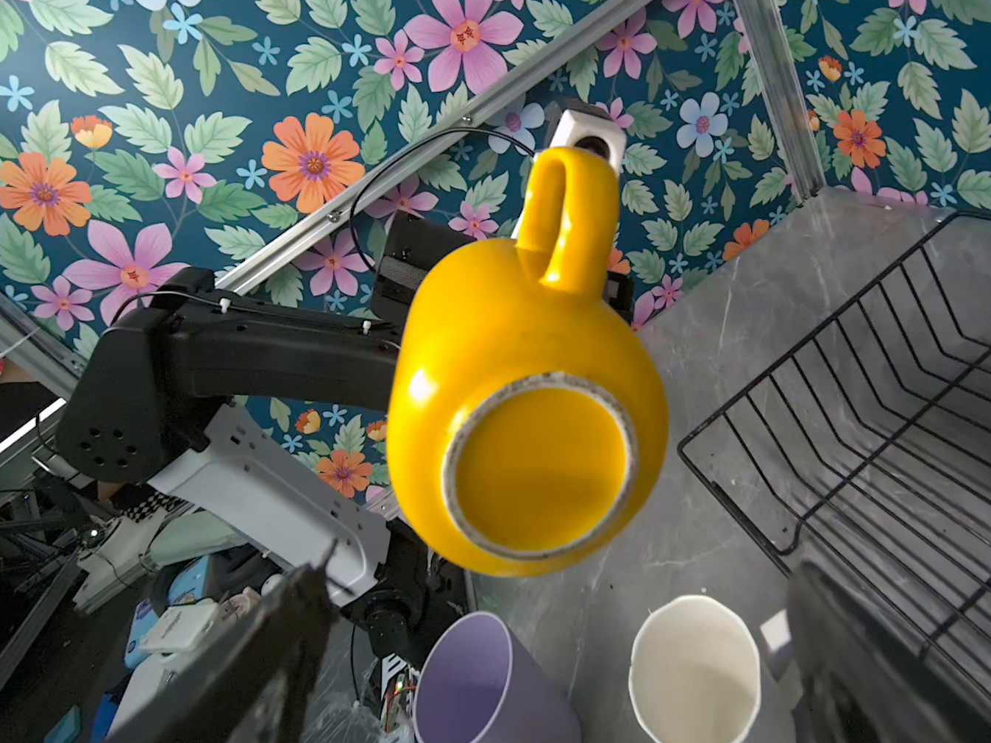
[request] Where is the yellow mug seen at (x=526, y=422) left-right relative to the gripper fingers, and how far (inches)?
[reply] Left 0.2 inches.
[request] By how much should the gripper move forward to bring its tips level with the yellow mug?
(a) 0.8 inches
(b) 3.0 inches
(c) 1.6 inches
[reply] (c) 1.6 inches
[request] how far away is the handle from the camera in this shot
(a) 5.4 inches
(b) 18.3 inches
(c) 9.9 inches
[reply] (a) 5.4 inches
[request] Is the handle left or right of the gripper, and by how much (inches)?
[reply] Right 0.3 inches.
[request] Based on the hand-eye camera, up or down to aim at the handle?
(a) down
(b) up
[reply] (b) up
